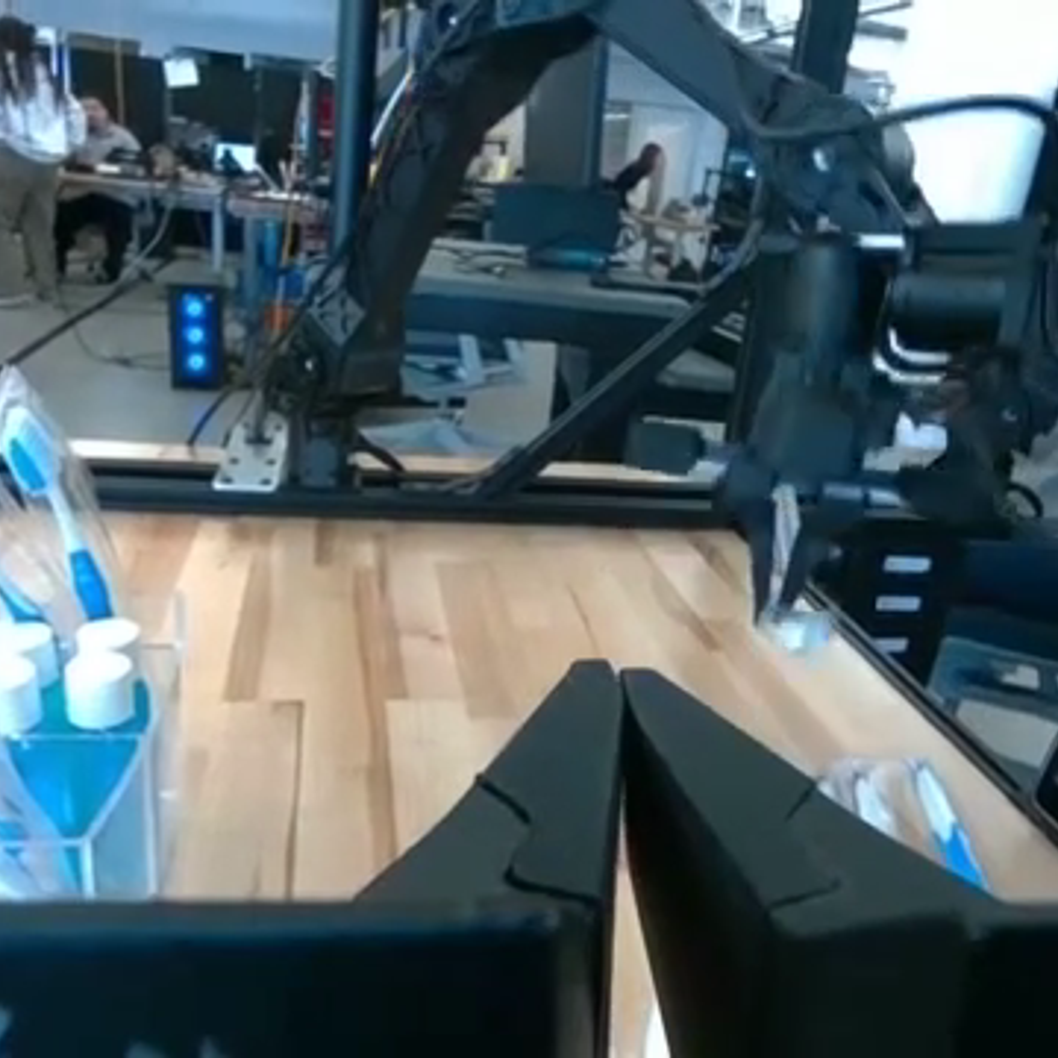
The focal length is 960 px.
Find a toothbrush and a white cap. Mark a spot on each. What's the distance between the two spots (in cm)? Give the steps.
Toothbrush: pixel (30, 454), depth ≈ 35.4 cm
White cap: pixel (95, 671), depth ≈ 35.7 cm
Difference in the image plane ≈ 8.5 cm
Depth difference = 35.7 − 35.4 = 0.3 cm
Total distance = √(difference in the image plane² + depth difference²) = √(8.5² + 0.3²) = 8.5 cm
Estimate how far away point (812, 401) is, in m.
0.48
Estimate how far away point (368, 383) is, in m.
0.75
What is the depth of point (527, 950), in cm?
3.5
